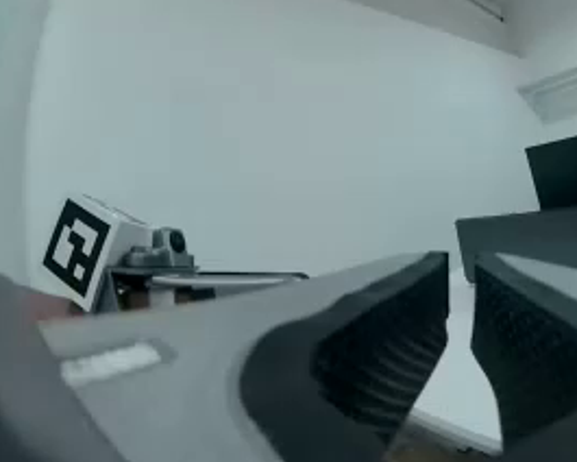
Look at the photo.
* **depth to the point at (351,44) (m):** 1.91
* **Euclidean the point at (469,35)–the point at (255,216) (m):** 2.95
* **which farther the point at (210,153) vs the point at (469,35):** point at (469,35)
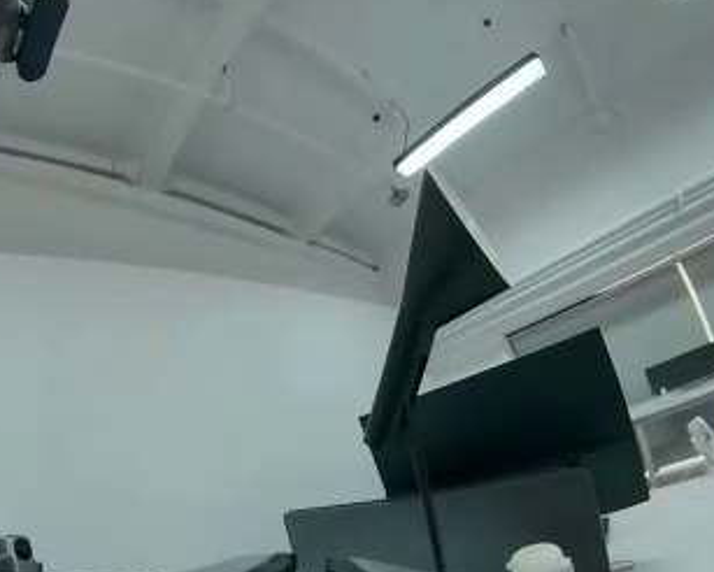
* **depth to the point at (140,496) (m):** 1.13
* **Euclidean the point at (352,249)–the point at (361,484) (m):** 2.74
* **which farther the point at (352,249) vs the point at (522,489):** point at (352,249)
